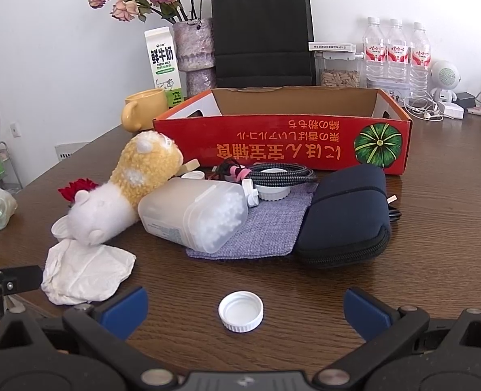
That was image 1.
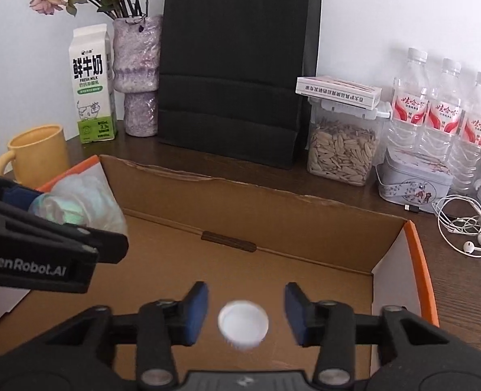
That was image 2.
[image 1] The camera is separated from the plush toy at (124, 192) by 28 cm.
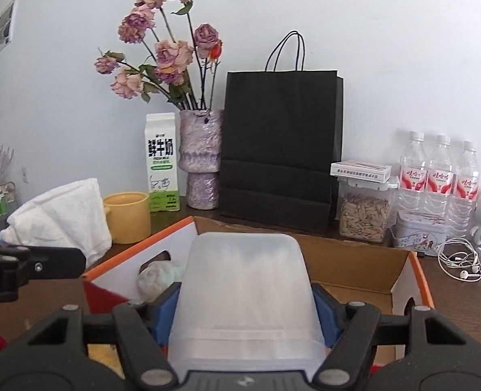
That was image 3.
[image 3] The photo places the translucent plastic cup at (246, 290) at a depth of 12 cm.
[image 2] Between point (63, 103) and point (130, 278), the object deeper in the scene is point (63, 103).
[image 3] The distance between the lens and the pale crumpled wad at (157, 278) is 33 cm.
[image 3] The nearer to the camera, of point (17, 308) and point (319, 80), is point (17, 308).
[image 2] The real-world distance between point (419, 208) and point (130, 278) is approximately 38 cm.
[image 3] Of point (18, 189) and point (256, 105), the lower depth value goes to point (256, 105).
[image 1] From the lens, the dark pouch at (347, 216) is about 22 cm away.
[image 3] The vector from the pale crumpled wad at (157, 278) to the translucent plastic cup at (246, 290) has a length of 24 cm.
